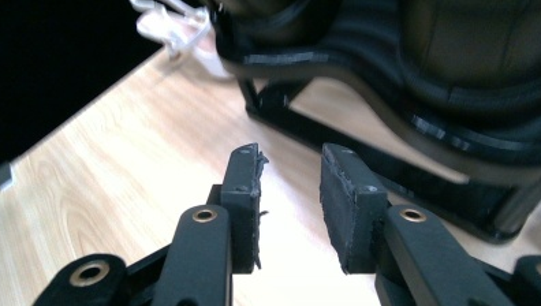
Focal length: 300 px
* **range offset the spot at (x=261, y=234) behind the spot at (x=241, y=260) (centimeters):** 18
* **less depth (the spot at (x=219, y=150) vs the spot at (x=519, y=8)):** spot at (x=519, y=8)
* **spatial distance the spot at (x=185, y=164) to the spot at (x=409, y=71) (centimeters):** 25
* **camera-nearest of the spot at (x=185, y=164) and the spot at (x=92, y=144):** spot at (x=185, y=164)
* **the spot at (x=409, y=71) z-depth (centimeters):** 15
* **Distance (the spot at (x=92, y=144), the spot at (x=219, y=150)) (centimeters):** 20
